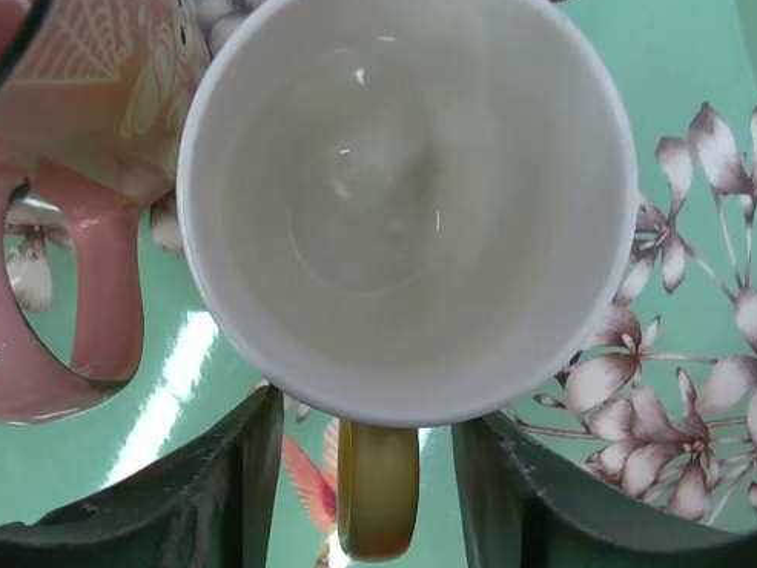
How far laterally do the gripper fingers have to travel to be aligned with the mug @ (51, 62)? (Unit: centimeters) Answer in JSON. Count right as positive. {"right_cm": -4.4}
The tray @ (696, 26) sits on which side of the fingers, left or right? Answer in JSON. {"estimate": "right"}
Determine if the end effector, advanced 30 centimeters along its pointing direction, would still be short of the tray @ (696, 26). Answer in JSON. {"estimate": false}
